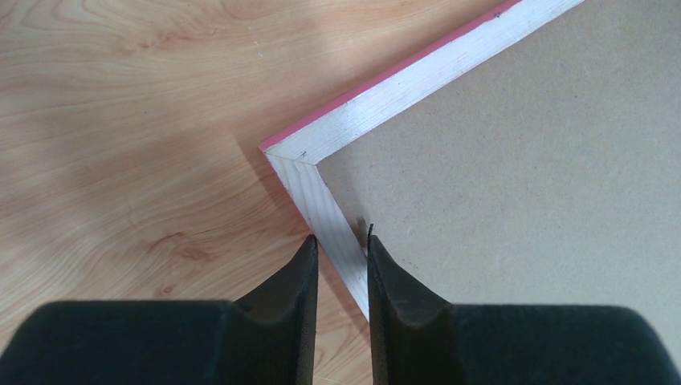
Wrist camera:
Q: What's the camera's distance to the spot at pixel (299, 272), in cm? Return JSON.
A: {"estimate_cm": 9.8}
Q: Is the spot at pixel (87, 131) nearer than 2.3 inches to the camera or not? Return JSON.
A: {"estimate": false}
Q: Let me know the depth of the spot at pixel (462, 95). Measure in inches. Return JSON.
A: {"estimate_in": 6.2}
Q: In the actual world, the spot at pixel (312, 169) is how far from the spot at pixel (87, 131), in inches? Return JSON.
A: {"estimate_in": 3.2}
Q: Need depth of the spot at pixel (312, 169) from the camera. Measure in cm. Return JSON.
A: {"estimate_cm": 14.4}
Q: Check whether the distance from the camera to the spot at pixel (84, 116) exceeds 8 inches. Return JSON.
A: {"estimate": false}
